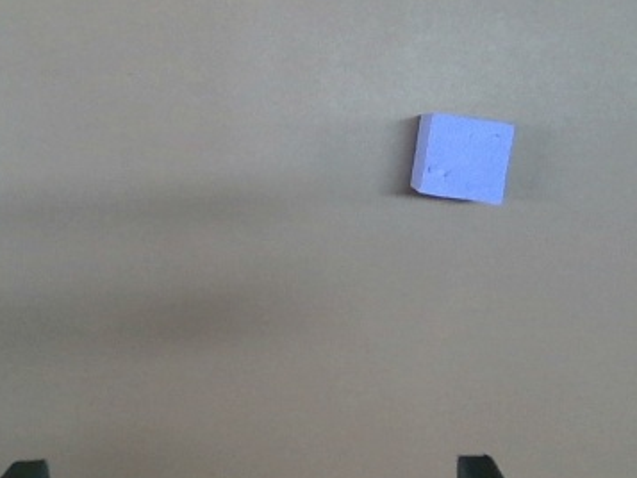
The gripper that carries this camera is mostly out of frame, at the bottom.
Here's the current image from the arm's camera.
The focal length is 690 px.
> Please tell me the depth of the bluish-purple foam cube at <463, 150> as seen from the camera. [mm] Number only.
495
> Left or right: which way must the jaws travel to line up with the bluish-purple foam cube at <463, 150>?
right
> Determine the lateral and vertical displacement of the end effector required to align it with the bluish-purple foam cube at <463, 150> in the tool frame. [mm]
right: 129 / up: 67
